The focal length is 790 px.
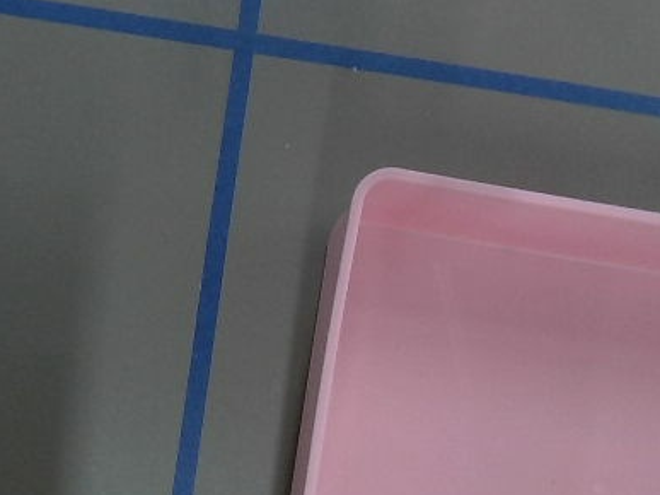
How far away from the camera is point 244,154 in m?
0.391

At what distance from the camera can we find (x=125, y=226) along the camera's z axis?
0.380 meters

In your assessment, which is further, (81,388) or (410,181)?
(81,388)

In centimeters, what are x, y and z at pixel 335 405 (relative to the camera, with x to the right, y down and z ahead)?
(0.2, 7.7, 38.8)

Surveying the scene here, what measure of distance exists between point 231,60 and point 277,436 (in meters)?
0.188

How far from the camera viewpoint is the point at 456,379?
0.399 m

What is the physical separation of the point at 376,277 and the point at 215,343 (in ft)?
0.281

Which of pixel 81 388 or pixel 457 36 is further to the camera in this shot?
pixel 457 36

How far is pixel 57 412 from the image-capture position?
0.370 metres

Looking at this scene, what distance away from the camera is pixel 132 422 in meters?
0.375

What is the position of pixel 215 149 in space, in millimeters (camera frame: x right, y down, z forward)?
(-57, -49, 389)

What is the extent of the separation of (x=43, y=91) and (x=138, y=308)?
4.57 inches

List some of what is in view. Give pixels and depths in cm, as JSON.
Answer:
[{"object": "pink tray", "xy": [561, 429], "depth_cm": 40.7}]

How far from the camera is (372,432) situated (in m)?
0.391

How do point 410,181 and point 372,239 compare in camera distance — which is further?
point 372,239

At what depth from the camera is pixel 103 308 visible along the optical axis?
1.233ft

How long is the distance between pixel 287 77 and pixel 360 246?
0.303 feet

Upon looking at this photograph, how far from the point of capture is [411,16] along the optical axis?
0.408 m
